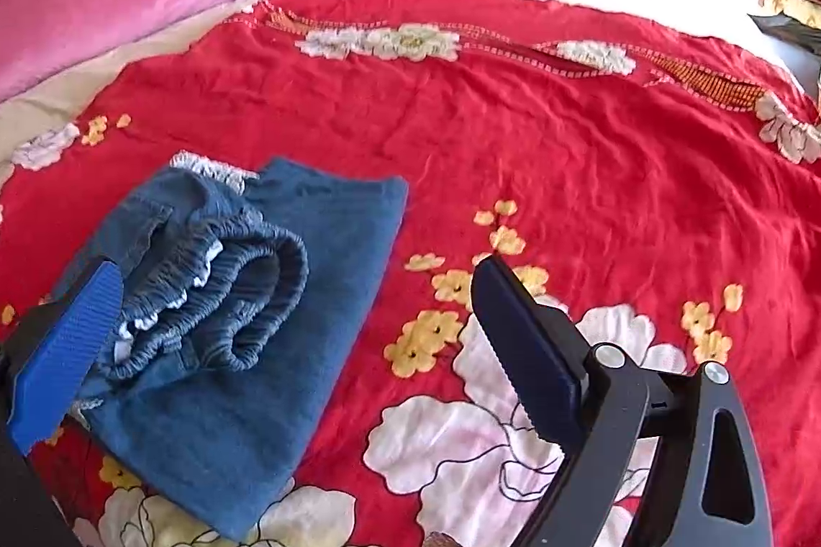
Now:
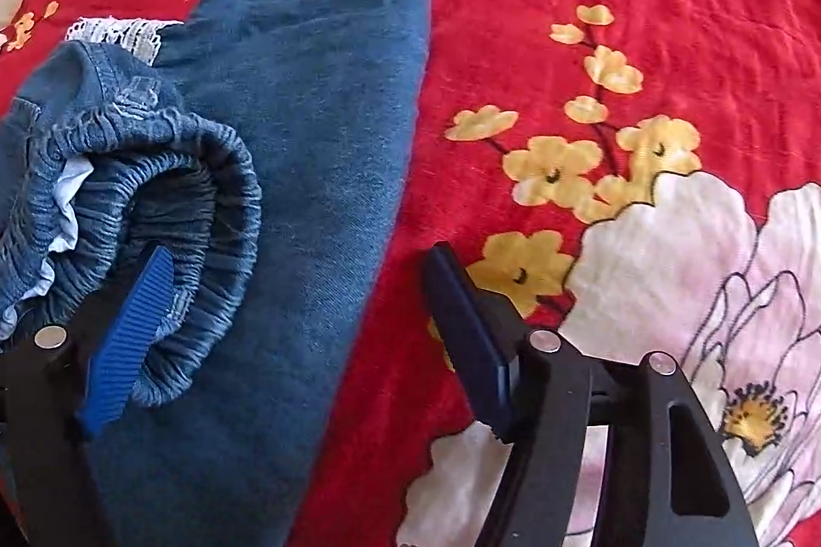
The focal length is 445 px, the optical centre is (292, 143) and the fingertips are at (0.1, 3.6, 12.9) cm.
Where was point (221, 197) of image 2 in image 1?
[283, 272]
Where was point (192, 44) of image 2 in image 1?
[265, 192]
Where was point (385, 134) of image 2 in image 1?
[374, 259]
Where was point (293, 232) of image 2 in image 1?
[321, 296]
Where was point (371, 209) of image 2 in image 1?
[364, 292]
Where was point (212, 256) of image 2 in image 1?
[274, 300]
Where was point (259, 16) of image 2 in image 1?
[308, 185]
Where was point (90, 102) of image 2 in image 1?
[213, 212]
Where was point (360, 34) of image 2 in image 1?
[367, 207]
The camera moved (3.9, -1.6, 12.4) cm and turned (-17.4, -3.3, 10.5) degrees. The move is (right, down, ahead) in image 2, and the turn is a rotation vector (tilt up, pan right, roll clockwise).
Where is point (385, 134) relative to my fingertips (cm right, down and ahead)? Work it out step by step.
In image 1: (374, 259)
Lens distortion: too large to triangulate
Depth by eye ≈ 12.5 cm
Right of the camera = (x - centre x) · depth / focal length = (385 - 292) · 12.5 / 445 = 2.6 cm
Down from the camera = (y - centre y) · depth / focal length = (134 - 143) · 12.5 / 445 = -0.3 cm
From the fingertips = (right, down, depth) - fingertips = (2.6, -0.3, 12.5) - (0.1, 3.6, 12.9) = (2.5, -3.9, -0.4) cm
Between the fingers? no
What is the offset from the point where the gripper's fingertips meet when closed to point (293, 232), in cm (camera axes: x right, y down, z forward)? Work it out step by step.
In image 1: (321, 296)
Lens distortion: too large to triangulate
Depth by eye ≈ 11.7 cm
Right of the camera = (x - centre x) · depth / focal length = (293 - 292) · 11.7 / 445 = 0.0 cm
Down from the camera = (y - centre y) · depth / focal length = (232 - 143) · 11.7 / 445 = 2.3 cm
From the fingertips = (right, down, depth) - fingertips = (0.0, 2.3, 11.7) - (0.1, 3.6, 12.9) = (-0.1, -1.3, -1.2) cm
Between the fingers? maybe
